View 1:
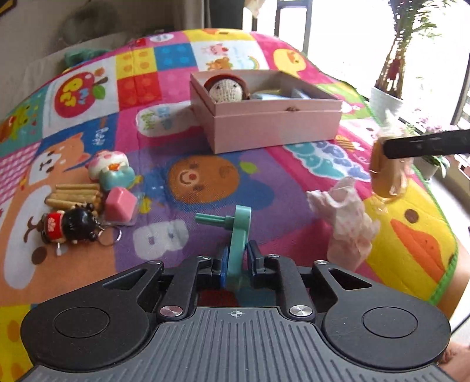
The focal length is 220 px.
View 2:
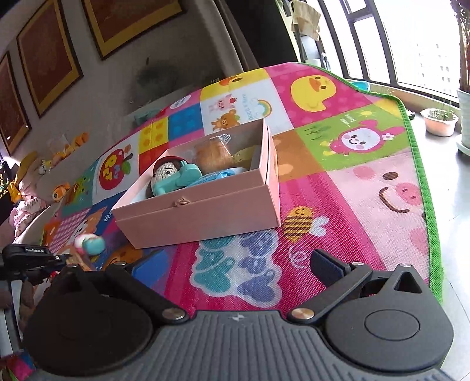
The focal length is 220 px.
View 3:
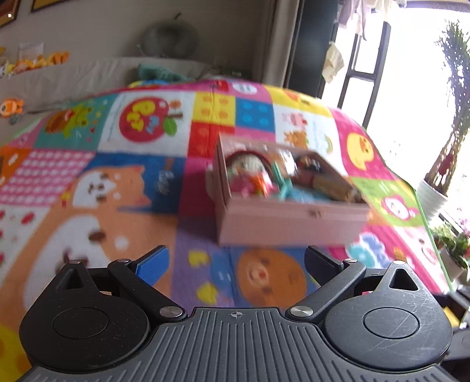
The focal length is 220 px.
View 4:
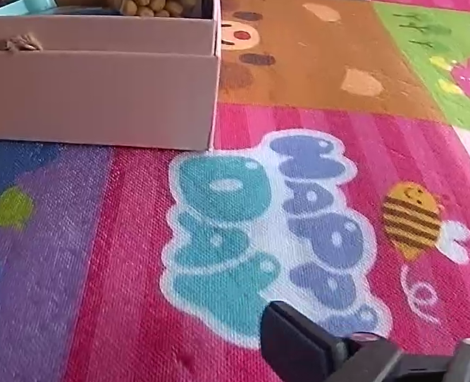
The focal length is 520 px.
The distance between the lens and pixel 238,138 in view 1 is 26.4 centimetres.
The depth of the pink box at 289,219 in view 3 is 23.8 centimetres.
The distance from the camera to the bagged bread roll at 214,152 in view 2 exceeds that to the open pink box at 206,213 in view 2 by 10.0 centimetres.
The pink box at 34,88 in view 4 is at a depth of 22.6 centimetres.
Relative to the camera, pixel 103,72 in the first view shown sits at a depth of 39.3 centimetres.
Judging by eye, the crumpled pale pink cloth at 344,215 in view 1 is 14.1 centimetres from the camera.
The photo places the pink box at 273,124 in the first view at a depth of 26.6 centimetres.
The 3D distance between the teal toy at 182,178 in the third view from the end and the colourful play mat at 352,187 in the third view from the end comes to 21.1 centimetres.
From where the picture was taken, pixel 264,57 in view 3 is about 83.7 centimetres away.
